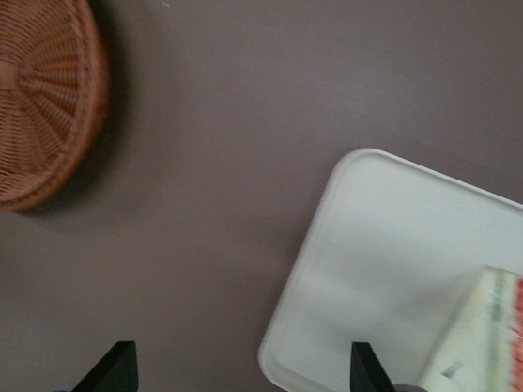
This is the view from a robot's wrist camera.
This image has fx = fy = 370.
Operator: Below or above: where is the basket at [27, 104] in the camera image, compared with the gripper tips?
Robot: above
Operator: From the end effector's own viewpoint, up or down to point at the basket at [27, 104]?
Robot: up
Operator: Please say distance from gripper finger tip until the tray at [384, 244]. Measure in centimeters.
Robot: 22.2 centimeters
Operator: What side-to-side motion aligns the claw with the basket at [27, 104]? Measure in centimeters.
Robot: left: 26.4 centimeters
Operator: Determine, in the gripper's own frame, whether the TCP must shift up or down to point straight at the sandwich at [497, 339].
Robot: down
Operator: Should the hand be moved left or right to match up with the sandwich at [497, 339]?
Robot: right
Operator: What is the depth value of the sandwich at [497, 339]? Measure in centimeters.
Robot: 33.6 centimeters
